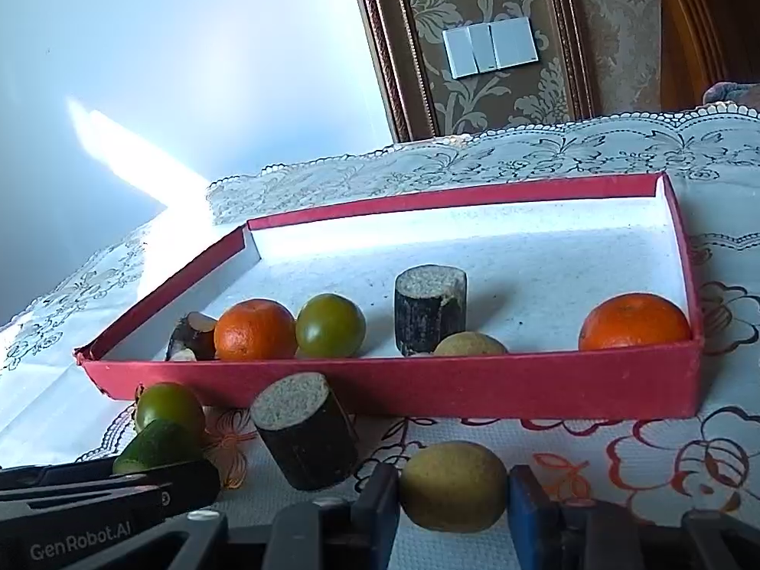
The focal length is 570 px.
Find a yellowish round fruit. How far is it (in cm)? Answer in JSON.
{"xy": [454, 485], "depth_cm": 13.4}
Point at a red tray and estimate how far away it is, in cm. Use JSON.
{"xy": [393, 380], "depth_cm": 21.7}
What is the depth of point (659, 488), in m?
0.173
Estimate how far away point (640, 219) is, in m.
0.337
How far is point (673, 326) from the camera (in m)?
0.193
